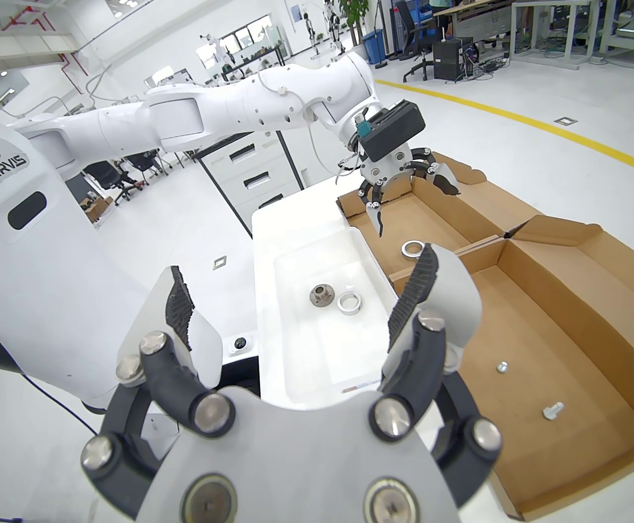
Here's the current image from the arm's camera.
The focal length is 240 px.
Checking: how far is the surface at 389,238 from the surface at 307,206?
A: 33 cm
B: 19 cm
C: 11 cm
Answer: A
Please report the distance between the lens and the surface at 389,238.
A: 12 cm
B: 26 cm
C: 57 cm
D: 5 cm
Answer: C
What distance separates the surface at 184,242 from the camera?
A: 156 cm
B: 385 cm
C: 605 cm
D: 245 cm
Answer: D
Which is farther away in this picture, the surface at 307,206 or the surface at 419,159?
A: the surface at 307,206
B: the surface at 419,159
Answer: A
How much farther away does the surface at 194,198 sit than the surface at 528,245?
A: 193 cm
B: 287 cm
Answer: B
